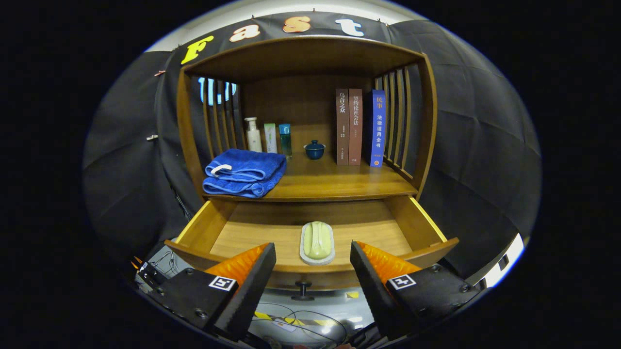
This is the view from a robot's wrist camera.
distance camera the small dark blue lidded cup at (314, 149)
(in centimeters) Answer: That's 49.6 centimeters.
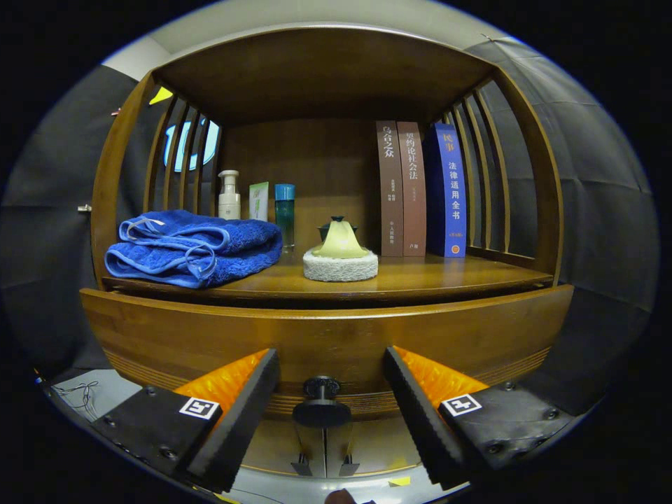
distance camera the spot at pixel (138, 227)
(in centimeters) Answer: That's 18.0 centimeters.
